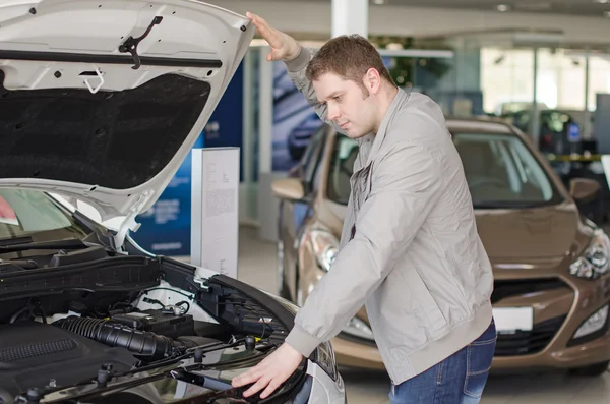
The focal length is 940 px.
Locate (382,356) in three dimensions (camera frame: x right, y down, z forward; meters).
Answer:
(0.22, 0.43, 2.63)

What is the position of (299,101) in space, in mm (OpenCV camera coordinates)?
(-77, -1381, 12945)

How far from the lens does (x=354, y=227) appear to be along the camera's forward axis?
261 cm

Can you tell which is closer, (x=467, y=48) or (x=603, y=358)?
(x=603, y=358)

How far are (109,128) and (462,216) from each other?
137 centimetres

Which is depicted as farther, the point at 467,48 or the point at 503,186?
the point at 467,48

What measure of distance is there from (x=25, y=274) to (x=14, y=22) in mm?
874

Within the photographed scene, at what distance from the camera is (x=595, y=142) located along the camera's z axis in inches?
555

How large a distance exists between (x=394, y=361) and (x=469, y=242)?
14.9 inches

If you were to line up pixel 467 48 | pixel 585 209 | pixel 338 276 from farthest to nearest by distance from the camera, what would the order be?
pixel 467 48, pixel 585 209, pixel 338 276

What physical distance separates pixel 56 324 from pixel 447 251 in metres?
1.39

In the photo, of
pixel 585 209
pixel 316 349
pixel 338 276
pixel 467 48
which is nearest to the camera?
pixel 338 276

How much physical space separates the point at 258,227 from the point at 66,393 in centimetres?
1081

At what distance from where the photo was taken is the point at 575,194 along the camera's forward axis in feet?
19.8

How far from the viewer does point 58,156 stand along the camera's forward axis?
10.8ft

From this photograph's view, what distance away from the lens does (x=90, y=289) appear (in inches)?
129

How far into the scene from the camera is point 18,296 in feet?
9.89

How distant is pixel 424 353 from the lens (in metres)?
2.50

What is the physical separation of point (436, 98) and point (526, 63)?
1.75 meters

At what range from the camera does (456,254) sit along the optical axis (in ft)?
8.21

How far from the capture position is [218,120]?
39.0ft

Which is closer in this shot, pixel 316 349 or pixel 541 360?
pixel 316 349

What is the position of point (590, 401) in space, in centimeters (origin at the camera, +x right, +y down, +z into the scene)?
(160, 112, 528)
